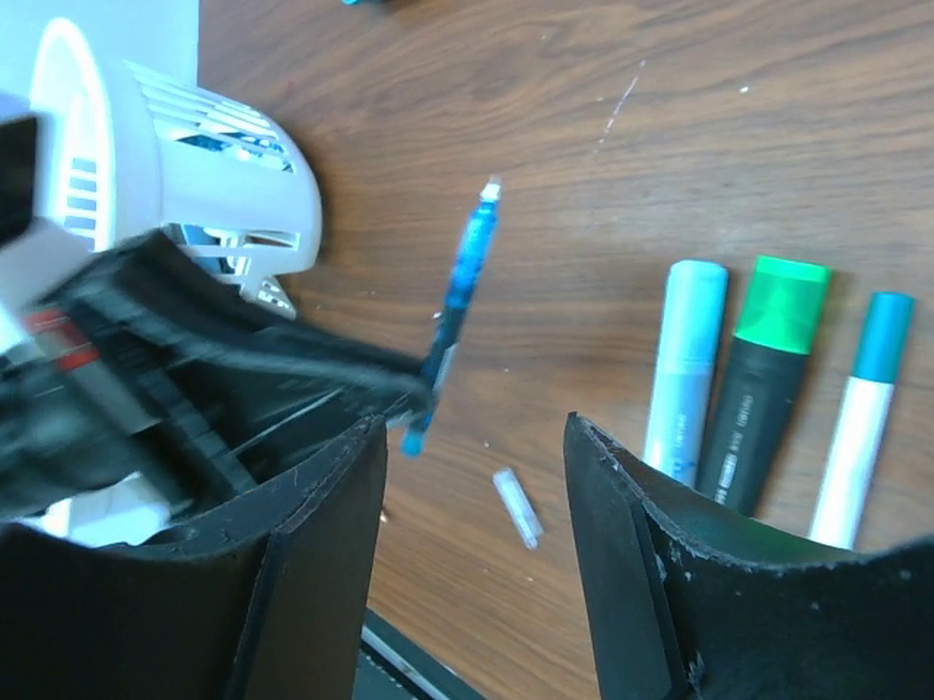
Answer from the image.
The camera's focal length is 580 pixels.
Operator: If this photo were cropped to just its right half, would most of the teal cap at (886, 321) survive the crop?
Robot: Yes
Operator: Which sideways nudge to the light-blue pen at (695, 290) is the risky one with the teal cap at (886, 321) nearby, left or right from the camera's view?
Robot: Right
